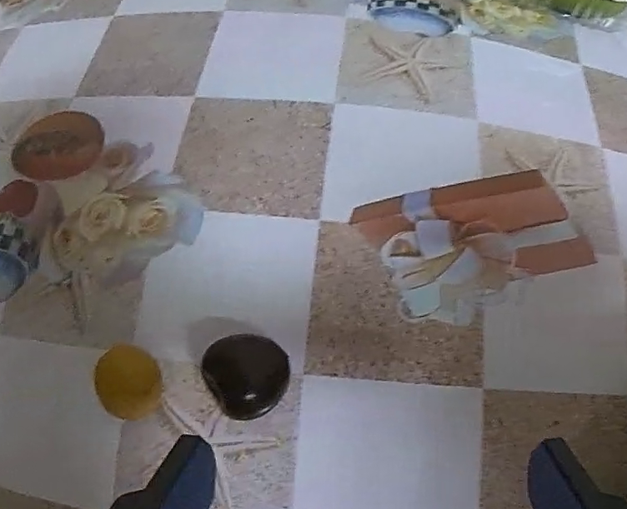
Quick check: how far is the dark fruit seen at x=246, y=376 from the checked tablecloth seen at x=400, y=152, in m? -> 0.118 metres
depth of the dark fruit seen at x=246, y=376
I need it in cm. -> 16.0 centimetres.
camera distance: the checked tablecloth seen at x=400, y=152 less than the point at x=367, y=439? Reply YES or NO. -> NO
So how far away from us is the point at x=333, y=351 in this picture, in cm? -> 18.4 centimetres.
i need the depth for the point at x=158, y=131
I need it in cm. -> Roughly 22.5 centimetres.
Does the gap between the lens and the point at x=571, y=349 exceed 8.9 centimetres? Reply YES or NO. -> YES
